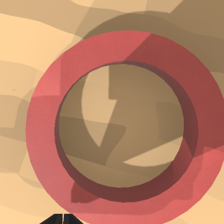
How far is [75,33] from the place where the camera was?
0.588 feet

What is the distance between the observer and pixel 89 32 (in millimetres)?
180

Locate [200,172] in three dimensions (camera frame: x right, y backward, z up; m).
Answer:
(0.046, -0.168, -0.032)

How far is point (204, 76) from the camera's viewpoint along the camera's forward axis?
0.16 m

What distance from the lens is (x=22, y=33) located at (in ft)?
0.58

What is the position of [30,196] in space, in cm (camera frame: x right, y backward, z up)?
(-5.2, -18.6, -5.3)

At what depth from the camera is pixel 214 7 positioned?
18.5cm

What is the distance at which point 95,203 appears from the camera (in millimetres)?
165

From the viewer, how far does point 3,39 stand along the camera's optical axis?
176 mm

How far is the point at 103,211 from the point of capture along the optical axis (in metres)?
0.17

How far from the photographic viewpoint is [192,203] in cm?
16.9

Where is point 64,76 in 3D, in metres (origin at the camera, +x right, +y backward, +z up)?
(-0.025, -0.157, 0.019)
